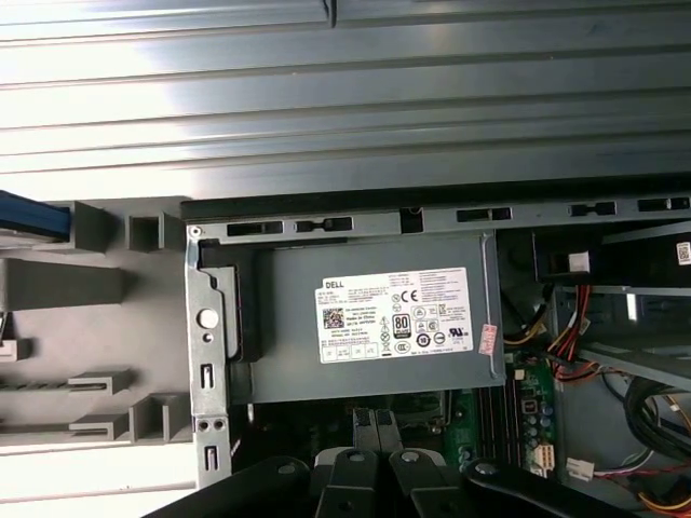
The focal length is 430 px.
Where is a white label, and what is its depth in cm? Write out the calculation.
Location: (404, 313)
Edge pixels: (318, 322), (468, 309)
Size in pixels = sqrt((468 - 318)^2 + (322 - 309)^2) = 151 px
True size: about 7.6 cm
Distance from the camera = focal length * true size / size in pixels = 430 * 7.6 / 151 = 21.6 cm
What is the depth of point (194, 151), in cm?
37.7
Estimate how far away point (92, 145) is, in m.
0.376
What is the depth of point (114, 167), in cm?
37.6
